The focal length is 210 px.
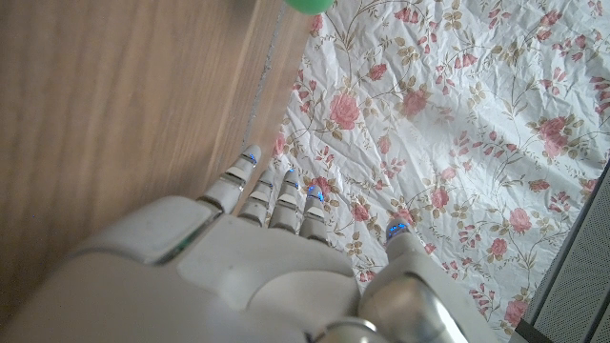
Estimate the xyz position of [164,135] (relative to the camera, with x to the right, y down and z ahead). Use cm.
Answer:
(-8.9, -2.5, 13.2)

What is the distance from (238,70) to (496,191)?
68.2 centimetres

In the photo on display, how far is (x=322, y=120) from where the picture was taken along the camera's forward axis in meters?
0.544

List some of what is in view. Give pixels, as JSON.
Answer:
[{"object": "green ball", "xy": [307, 4]}]

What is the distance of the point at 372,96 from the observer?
0.542 m

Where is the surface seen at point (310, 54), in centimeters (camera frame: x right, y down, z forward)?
(0.3, -28.2, 52.3)

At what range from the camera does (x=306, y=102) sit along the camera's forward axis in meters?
0.538

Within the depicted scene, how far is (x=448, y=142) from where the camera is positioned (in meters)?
0.553

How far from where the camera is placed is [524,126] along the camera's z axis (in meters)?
0.541

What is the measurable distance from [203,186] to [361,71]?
47.3 cm

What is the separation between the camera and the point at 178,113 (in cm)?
13.8

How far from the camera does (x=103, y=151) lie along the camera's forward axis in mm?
96

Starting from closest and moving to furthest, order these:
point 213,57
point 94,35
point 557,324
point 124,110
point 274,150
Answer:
point 94,35
point 124,110
point 213,57
point 274,150
point 557,324

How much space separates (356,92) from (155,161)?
0.500 m

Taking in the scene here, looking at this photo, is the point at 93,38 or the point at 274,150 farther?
the point at 274,150

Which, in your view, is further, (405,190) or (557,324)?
(557,324)

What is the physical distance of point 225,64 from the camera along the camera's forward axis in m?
0.176
